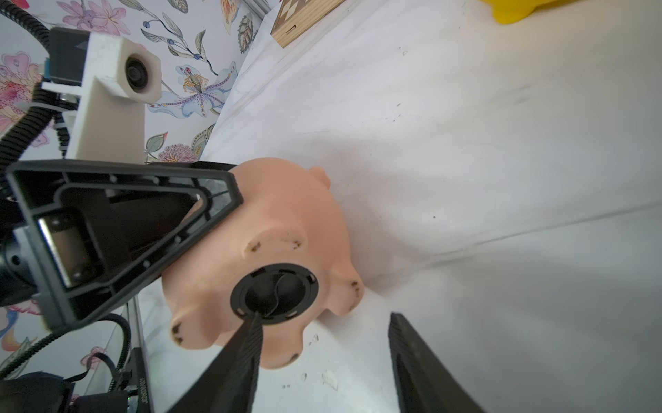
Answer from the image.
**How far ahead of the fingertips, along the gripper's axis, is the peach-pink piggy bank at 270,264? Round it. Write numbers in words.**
Two centimetres.

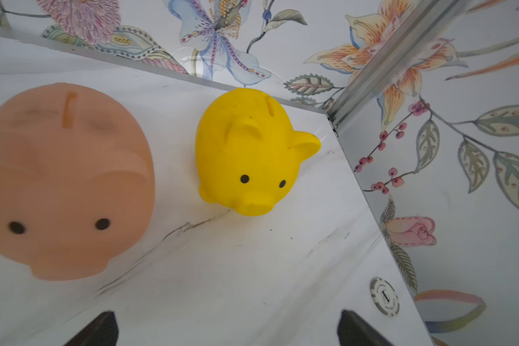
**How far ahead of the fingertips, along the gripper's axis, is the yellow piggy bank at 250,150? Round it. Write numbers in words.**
Twelve centimetres.

